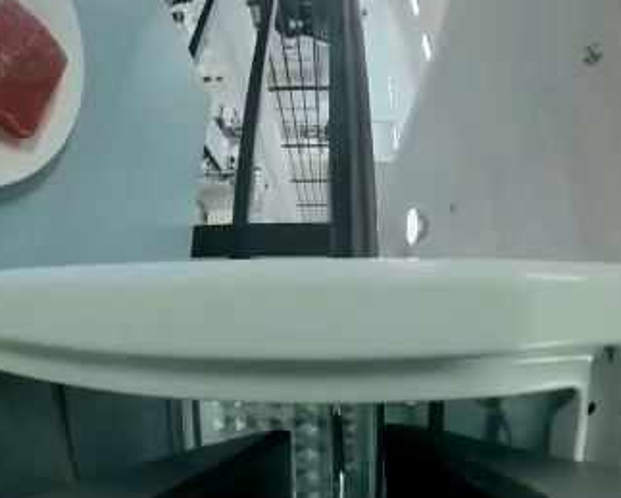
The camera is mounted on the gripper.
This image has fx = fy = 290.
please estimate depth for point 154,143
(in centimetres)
Roughly 28.4 cm from the viewpoint.

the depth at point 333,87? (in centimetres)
Looks like 56.2 cm.

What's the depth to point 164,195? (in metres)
Estimated at 0.309 m.

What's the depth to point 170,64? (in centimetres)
It's 29.9 cm away.

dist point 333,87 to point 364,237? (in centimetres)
About 32.7 cm apart.

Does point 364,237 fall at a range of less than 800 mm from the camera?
yes

